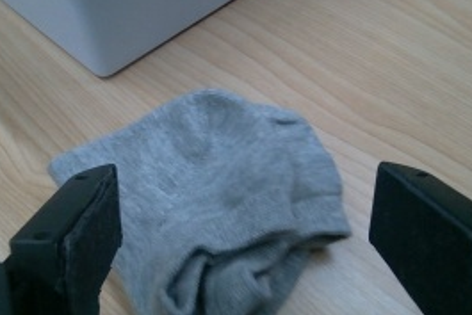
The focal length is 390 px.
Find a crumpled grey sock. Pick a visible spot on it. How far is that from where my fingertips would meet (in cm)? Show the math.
Where the fingertips would meet: at (245, 182), depth ≈ 11.2 cm
Crumpled grey sock: at (221, 205), depth ≈ 13.4 cm
Forward = object depth − fingertip depth = 13.4 − 11.2 = 2.2 cm
Right of the fingertips ≈ -0.6 cm
Down from the fingertips ≈ 0.9 cm
Total distance = √(forward² + right² + down²) = √(2.2² + (-0.6)² + 0.9²) = 2.5 cm
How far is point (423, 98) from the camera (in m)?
0.20
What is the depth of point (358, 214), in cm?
16.2
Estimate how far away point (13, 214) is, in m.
0.16
